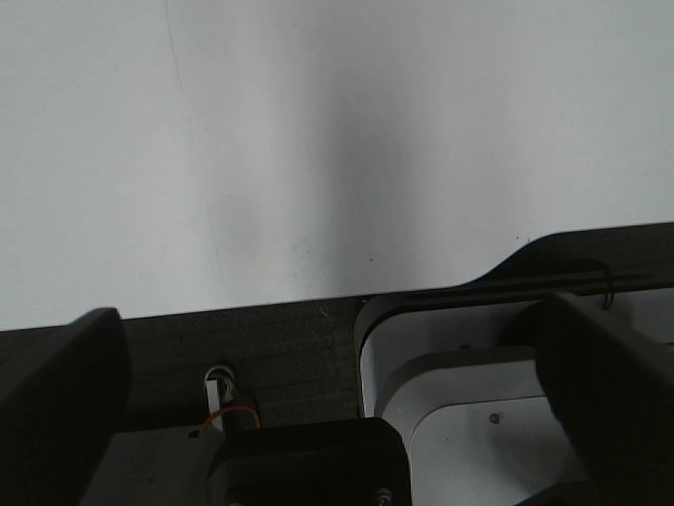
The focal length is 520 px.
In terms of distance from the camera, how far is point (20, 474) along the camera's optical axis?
80mm

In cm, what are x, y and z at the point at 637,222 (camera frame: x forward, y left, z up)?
(28.7, -16.5, 0.4)

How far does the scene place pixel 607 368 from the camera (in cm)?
9.8

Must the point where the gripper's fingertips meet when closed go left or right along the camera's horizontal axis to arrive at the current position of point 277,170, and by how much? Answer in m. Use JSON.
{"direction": "left", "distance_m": 0.030}

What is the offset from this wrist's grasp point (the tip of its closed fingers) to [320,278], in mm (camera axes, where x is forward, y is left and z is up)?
(161, 8, 5)

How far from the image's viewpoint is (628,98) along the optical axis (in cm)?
27.7

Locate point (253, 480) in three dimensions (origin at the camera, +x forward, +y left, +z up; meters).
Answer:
(0.230, 0.036, -0.110)

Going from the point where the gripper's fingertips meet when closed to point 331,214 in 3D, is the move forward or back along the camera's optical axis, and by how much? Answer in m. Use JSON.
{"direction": "forward", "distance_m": 0.156}

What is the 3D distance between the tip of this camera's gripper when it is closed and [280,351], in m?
1.08

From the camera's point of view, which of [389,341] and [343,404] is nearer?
[389,341]

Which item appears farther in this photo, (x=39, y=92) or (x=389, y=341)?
(x=389, y=341)

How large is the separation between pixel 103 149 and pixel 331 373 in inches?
38.77

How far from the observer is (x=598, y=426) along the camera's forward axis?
0.10m

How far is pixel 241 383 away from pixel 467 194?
100.6 centimetres

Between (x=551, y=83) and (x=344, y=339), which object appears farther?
(x=344, y=339)

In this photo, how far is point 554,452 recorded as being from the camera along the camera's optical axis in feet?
1.65

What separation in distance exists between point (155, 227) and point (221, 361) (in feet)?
3.12

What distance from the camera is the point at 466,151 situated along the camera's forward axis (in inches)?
10.88

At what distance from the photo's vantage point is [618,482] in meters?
0.10

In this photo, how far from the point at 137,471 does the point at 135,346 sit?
0.28 metres

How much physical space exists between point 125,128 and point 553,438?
0.46 m

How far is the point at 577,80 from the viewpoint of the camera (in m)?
0.27

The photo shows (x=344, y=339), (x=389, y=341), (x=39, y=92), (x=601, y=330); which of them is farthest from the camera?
(x=344, y=339)

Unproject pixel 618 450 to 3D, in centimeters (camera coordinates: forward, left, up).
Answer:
(9.6, -5.2, -4.0)

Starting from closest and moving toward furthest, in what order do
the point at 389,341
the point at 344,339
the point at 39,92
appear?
the point at 39,92 → the point at 389,341 → the point at 344,339

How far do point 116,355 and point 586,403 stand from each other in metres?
0.10

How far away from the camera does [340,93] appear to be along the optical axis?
269mm
